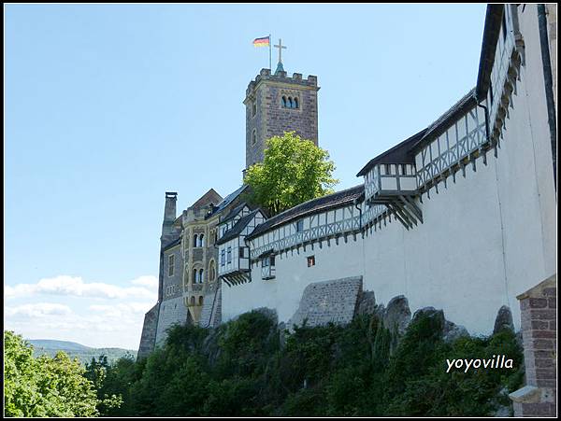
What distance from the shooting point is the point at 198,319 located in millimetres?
42562

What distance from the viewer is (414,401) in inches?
563

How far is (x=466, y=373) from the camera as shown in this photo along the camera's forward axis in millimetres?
13641

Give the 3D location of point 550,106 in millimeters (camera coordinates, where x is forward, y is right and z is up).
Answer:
(9461, 4149, 1596)

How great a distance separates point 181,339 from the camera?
39594 millimetres

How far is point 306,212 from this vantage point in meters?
30.1

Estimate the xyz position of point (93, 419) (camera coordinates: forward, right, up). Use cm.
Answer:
(1439, -439, -490)

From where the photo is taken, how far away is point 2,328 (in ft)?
27.8

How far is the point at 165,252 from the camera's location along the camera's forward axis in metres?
51.8

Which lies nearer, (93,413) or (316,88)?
(93,413)

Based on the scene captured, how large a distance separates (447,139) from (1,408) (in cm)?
1343

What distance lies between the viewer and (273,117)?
48.7 meters

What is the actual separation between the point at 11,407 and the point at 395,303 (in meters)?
12.7

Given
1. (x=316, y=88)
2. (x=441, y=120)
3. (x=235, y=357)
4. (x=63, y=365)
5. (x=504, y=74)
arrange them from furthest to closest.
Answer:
(x=316, y=88) → (x=235, y=357) → (x=63, y=365) → (x=441, y=120) → (x=504, y=74)

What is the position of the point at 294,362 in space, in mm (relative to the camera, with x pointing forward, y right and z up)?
(25469, 600, -6310)

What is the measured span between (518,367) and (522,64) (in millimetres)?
5894

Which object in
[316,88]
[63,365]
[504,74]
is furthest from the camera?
[316,88]

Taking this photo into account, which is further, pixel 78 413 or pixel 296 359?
pixel 296 359

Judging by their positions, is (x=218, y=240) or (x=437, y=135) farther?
(x=218, y=240)

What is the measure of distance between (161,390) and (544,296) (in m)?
24.7

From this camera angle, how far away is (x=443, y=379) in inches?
556

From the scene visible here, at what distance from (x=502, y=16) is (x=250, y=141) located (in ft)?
128

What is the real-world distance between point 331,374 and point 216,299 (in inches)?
756
